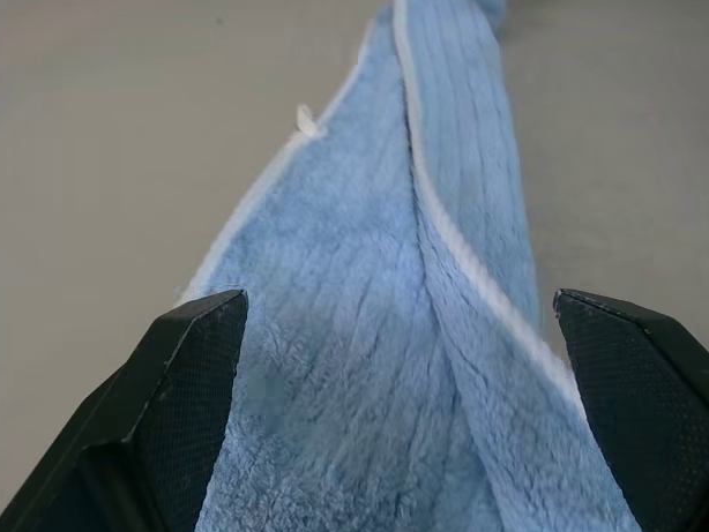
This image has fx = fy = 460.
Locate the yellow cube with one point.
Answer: not in the image
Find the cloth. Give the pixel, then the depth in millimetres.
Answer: (370,336), 131 millimetres
